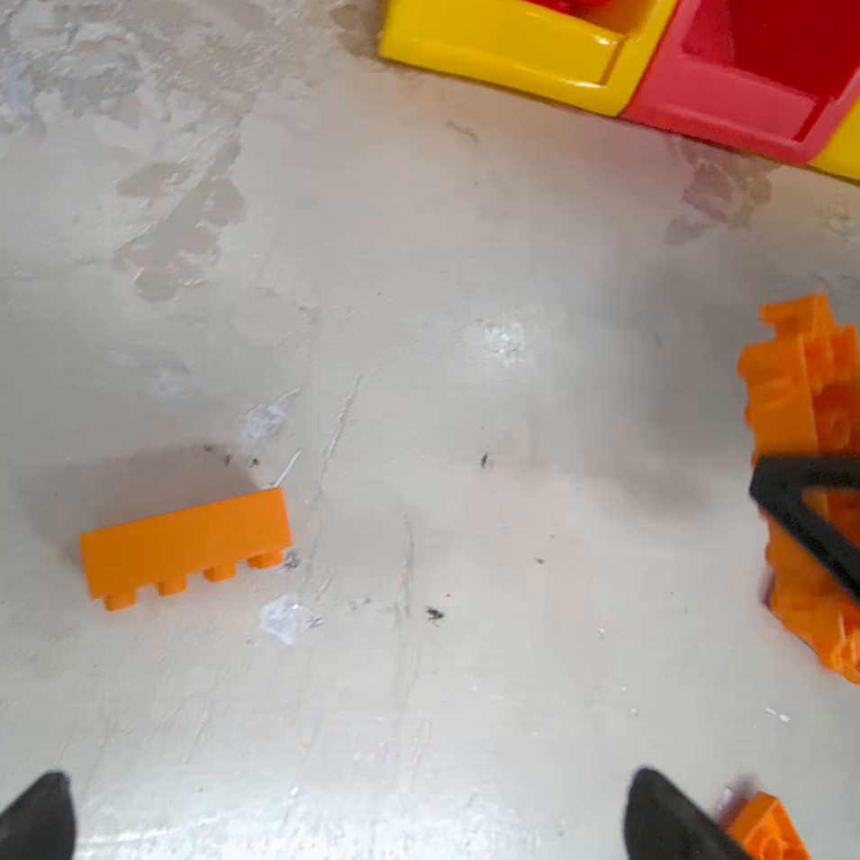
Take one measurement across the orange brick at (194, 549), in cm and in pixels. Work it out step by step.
Real size ≈ 6.1 cm
Endpoints: (87, 575), (288, 527)
Apparent size = sqrt((288 - 87)^2 + (575 - 527)^2) = 207 px
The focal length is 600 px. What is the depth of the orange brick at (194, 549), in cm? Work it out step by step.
Distance = focal length * real size / apparent size = 600 * 6.1 / 207 = 17.7 cm
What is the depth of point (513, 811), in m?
0.242
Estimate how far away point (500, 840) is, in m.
0.238
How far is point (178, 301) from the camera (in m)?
0.228
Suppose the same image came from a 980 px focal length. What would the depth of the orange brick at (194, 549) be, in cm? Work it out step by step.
Distance = focal length * real size / apparent size = 980 * 6.1 / 207 = 28.9 cm
